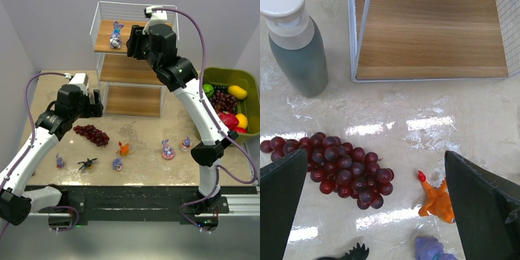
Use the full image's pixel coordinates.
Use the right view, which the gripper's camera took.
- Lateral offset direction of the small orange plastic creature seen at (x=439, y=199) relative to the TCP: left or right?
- right
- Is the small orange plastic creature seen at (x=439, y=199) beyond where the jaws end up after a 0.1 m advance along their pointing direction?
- no
